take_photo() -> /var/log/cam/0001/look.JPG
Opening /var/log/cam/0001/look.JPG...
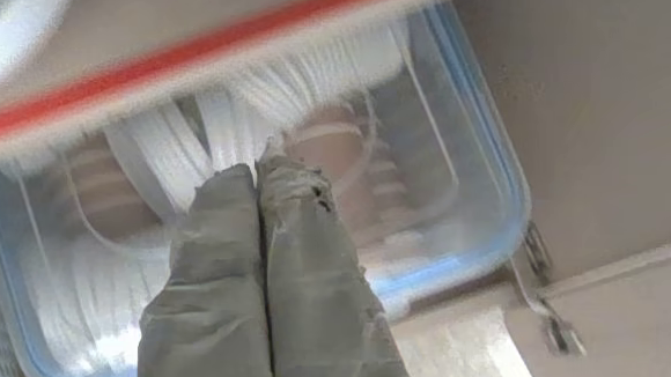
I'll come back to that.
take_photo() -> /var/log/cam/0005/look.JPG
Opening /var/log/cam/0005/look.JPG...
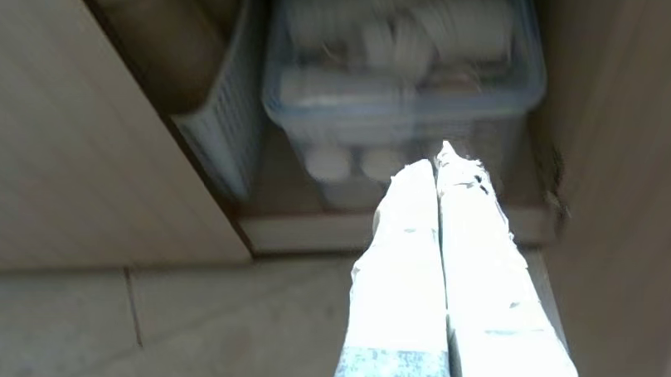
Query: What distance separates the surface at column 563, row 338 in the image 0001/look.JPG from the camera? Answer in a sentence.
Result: The distance from the camera to the surface at column 563, row 338 in the image 0001/look.JPG is 54.4 centimetres.
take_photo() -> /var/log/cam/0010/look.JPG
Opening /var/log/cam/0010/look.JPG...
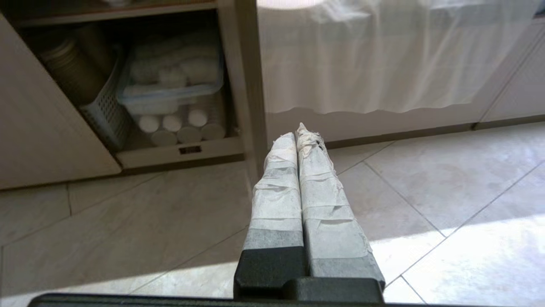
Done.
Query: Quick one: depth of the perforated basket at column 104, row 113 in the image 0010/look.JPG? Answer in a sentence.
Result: Seen from the camera, the perforated basket at column 104, row 113 in the image 0010/look.JPG lies at a depth of 83.5 centimetres.
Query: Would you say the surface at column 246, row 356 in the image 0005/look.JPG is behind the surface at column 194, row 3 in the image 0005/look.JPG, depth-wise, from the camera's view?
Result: Yep.
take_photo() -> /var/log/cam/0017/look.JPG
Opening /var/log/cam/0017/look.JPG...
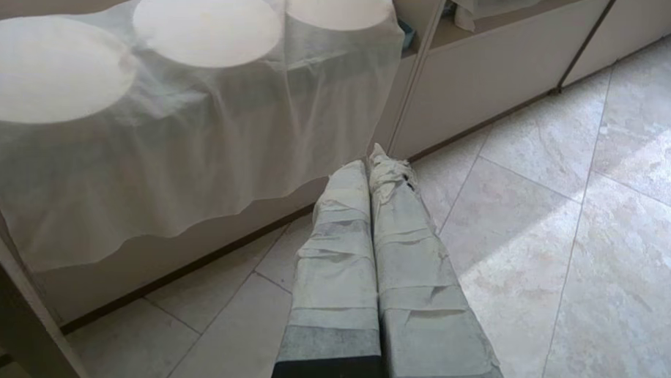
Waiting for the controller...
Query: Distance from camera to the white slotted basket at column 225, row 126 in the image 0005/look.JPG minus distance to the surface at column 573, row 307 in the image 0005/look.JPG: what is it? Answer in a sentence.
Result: Subtracting the depth of the surface at column 573, row 307 in the image 0005/look.JPG from that of the white slotted basket at column 225, row 126 in the image 0005/look.JPG gives 10.1 centimetres.
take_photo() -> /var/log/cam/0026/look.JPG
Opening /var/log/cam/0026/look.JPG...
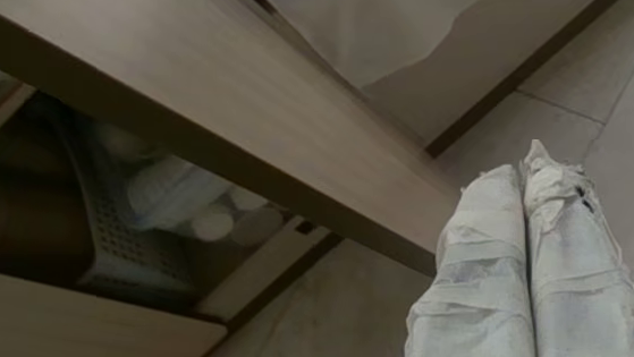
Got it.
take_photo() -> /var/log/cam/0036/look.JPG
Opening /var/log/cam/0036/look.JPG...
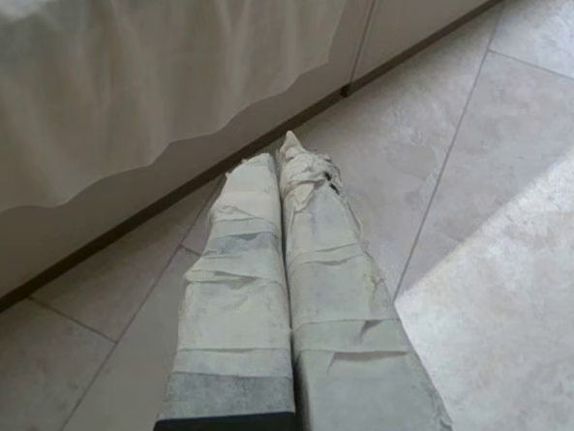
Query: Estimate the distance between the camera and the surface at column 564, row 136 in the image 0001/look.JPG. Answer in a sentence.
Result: The camera is separated from the surface at column 564, row 136 in the image 0001/look.JPG by 42.7 centimetres.
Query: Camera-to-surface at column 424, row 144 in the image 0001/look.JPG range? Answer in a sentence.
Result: Judging by eye, the surface at column 424, row 144 in the image 0001/look.JPG is 46.1 centimetres from the camera.
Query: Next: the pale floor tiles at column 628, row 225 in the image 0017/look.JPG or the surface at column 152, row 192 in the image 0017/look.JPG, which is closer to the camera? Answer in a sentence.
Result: Looking at the pale floor tiles at column 628, row 225 in the image 0017/look.JPG and the surface at column 152, row 192 in the image 0017/look.JPG, the camera sits closer to the surface at column 152, row 192 in the image 0017/look.JPG.
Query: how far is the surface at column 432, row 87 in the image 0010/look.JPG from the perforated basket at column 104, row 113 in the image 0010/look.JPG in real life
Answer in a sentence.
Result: The distance separating the perforated basket at column 104, row 113 in the image 0010/look.JPG and the surface at column 432, row 87 in the image 0010/look.JPG is roughly 99.5 centimetres.
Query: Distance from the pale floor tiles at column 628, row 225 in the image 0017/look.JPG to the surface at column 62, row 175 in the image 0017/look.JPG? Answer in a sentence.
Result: A straight line from the surface at column 62, row 175 in the image 0017/look.JPG to the pale floor tiles at column 628, row 225 in the image 0017/look.JPG would be 148.2 centimetres long.
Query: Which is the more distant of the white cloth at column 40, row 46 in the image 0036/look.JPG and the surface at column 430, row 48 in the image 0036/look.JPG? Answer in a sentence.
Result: Out of the white cloth at column 40, row 46 in the image 0036/look.JPG and the surface at column 430, row 48 in the image 0036/look.JPG, the one further from the camera is the surface at column 430, row 48 in the image 0036/look.JPG.
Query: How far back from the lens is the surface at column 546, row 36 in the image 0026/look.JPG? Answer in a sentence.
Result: The surface at column 546, row 36 in the image 0026/look.JPG sits 104.0 centimetres from the camera.
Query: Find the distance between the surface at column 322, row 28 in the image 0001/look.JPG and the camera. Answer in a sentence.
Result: The picture puts the surface at column 322, row 28 in the image 0001/look.JPG at a depth of 24.6 centimetres.
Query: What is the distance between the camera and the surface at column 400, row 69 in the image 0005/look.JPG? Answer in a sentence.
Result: The distance between the lens and the surface at column 400, row 69 in the image 0005/look.JPG is 62.5 centimetres.
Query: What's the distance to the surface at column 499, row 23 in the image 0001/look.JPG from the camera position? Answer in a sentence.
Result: The surface at column 499, row 23 in the image 0001/look.JPG sits 45.5 centimetres from the camera.
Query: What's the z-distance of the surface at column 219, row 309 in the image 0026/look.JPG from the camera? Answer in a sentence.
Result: Along the camera's viewing axis, the surface at column 219, row 309 in the image 0026/look.JPG is 118.4 centimetres out.
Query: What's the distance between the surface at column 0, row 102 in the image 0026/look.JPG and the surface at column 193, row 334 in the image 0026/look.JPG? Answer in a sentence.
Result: The straight-line distance between the surface at column 0, row 102 in the image 0026/look.JPG and the surface at column 193, row 334 in the image 0026/look.JPG is 44.9 centimetres.
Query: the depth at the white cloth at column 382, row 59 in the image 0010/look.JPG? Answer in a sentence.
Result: Looking through the camera, the white cloth at column 382, row 59 in the image 0010/look.JPG is about 72.1 centimetres away.
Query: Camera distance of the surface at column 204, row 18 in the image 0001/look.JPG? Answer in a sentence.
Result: The picture puts the surface at column 204, row 18 in the image 0001/look.JPG at a depth of 24.3 centimetres.
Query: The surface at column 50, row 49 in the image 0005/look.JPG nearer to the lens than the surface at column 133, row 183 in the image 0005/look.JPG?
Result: Yep.
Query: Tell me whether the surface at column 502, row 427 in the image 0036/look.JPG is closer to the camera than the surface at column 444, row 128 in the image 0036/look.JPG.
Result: Yep.
